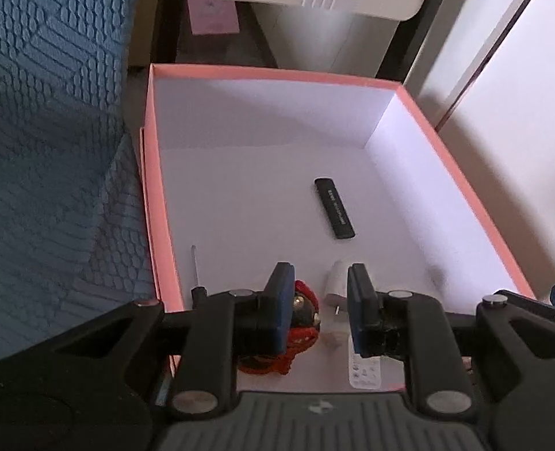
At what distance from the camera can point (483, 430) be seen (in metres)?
0.055

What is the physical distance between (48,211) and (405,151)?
422 millimetres

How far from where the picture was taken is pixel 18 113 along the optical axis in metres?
0.406

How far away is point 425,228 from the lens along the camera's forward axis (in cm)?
49.8

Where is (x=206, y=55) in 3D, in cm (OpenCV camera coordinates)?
(-22.1, -49.6, 121.6)

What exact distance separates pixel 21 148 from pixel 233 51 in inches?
37.86

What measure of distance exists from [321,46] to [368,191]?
0.595 meters

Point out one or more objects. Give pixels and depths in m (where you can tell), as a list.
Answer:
- screwdriver (195,270): 0.428 m
- red knotted ornament (303,319)
- white plug (338,282)
- black stick (334,208): 0.507 m
- pink-rimmed white box (462,190): 0.433 m

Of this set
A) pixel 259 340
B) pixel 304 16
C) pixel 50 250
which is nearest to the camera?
pixel 259 340

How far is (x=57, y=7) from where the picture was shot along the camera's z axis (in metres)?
0.339

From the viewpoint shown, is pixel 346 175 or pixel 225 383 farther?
pixel 346 175

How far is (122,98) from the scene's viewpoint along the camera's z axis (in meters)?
0.448

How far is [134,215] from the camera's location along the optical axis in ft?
1.473

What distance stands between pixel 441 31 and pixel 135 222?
499 mm

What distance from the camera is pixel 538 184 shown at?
48.3 centimetres

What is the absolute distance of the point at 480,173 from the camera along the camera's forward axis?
569 millimetres

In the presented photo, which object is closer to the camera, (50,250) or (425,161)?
(50,250)

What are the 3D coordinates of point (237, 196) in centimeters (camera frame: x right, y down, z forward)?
(-4.5, -3.2, 49.4)
